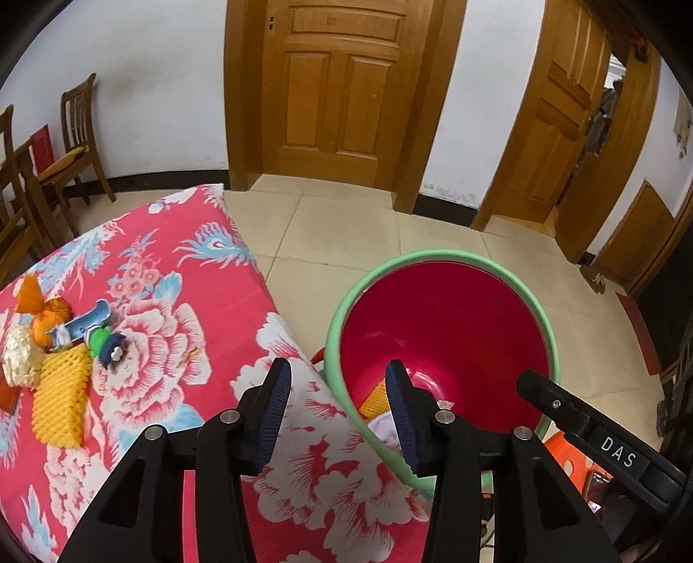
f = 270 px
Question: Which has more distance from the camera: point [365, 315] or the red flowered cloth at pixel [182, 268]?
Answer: Point [365, 315].

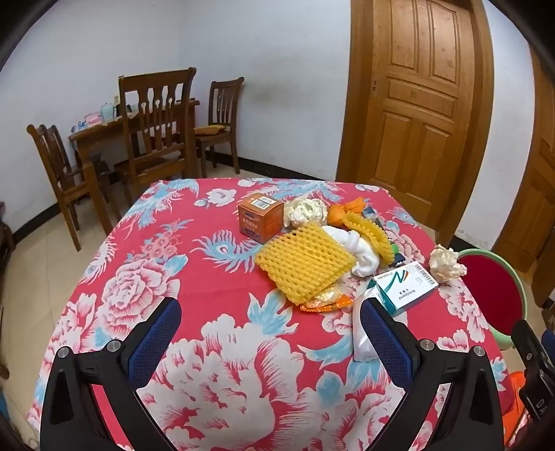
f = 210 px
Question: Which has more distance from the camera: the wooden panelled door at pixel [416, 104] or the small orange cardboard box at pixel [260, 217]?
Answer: The wooden panelled door.

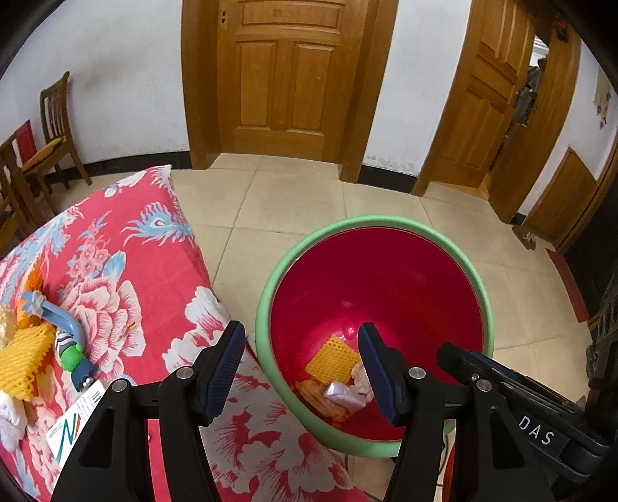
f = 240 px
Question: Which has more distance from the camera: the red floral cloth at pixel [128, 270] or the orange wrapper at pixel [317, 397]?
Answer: The orange wrapper.

